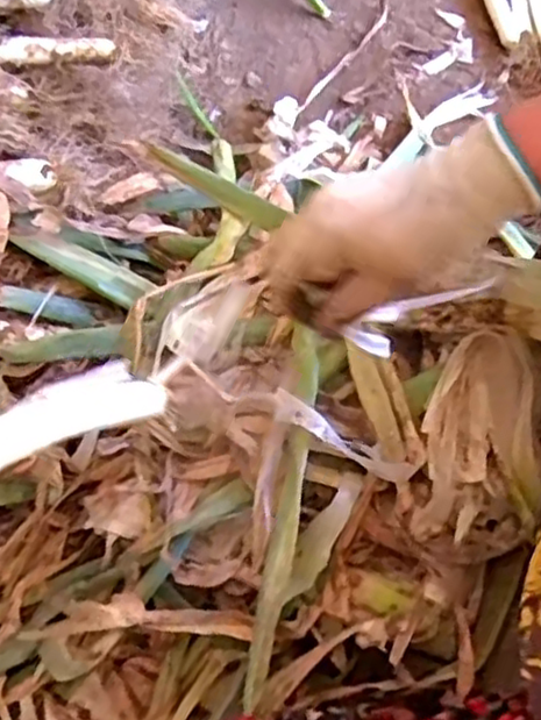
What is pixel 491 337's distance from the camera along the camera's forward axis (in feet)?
1.97

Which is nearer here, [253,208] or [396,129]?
[253,208]

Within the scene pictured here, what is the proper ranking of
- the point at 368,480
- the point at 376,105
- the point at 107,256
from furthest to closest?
the point at 376,105
the point at 107,256
the point at 368,480

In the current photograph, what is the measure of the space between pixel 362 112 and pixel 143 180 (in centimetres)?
35.4

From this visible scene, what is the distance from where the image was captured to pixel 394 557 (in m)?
0.62

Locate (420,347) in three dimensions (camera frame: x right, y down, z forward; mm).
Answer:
(120, -11, 648)

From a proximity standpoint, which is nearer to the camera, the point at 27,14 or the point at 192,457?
the point at 192,457

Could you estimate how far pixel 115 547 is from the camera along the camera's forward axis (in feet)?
2.13

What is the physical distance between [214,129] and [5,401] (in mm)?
456

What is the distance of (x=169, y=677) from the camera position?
674 millimetres

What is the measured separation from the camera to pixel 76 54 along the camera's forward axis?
0.67 meters

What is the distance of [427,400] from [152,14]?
43.0cm

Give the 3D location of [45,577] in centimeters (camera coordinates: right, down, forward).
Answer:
(-19.2, 18.6, 71.2)

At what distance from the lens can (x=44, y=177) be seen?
66.2 centimetres

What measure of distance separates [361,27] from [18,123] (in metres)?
0.51

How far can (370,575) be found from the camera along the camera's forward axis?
61.7cm

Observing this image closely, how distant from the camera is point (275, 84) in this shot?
99.1 centimetres

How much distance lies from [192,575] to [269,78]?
2.105 feet

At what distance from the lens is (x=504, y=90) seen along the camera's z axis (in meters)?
0.95

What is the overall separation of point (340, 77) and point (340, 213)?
62.1 centimetres

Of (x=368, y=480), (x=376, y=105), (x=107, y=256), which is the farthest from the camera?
(x=376, y=105)

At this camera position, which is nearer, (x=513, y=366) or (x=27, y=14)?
(x=513, y=366)

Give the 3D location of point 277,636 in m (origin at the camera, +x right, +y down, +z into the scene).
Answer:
(0.005, 0.200, 0.602)
